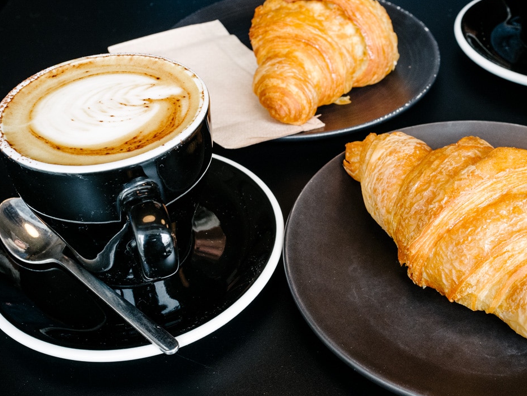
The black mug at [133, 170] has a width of 10.1 cm.
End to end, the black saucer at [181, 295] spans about 13.3 cm.
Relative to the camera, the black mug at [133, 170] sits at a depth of 32.6 cm.
